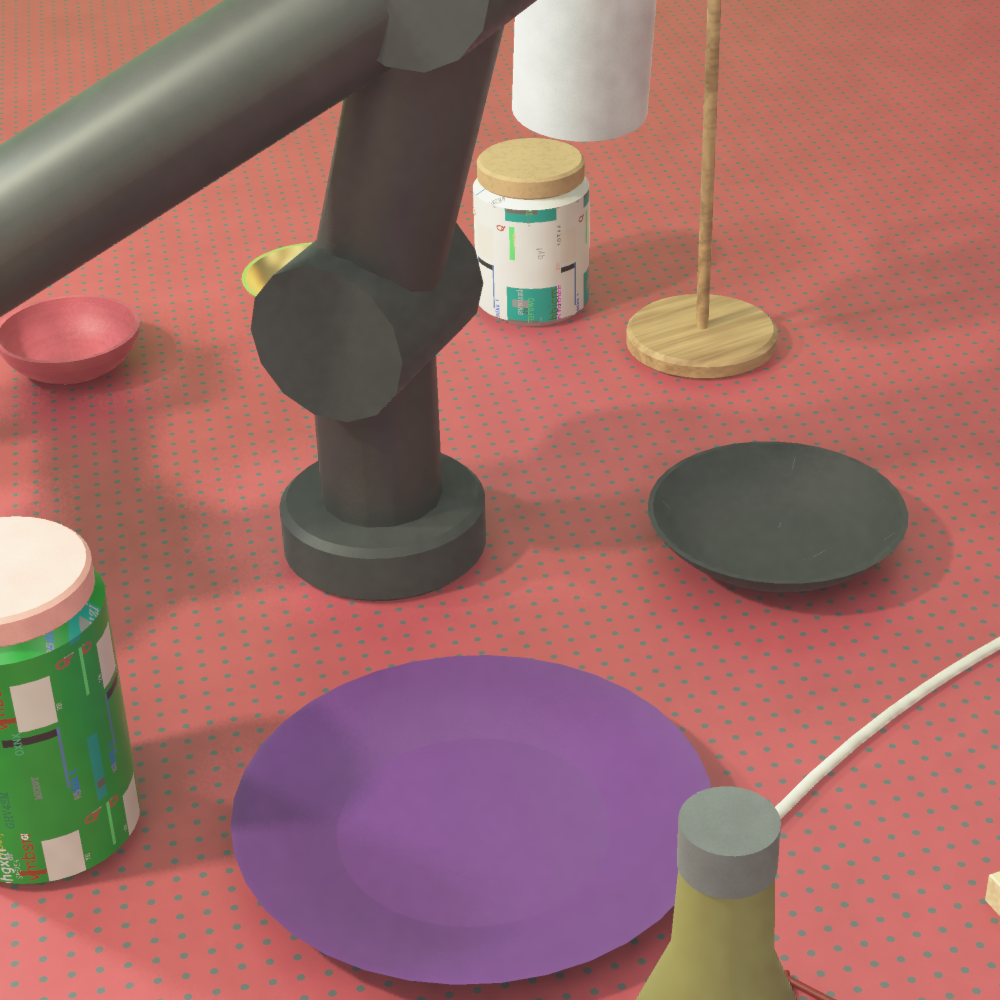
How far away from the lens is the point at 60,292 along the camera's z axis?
54.31 inches

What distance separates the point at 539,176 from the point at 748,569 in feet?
1.10

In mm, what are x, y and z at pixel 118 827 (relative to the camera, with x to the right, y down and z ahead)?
(-175, 150, 886)

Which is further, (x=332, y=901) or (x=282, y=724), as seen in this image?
(x=282, y=724)

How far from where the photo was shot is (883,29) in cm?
179.3

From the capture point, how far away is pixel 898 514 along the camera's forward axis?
107.1 cm

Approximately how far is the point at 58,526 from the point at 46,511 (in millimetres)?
294

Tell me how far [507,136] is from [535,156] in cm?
31.8

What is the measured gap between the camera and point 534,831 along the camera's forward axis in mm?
896

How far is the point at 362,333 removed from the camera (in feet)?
3.18

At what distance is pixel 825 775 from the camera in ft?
3.04

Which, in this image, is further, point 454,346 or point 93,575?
point 454,346

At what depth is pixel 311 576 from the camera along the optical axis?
1061mm

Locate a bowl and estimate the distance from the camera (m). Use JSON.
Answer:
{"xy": [777, 515], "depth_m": 1.111}

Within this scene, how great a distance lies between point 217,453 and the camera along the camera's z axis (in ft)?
3.91

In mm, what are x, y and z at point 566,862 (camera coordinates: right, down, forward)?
(30, 164, 878)

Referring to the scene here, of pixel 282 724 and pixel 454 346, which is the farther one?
pixel 454 346

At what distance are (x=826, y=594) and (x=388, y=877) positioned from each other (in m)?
0.31
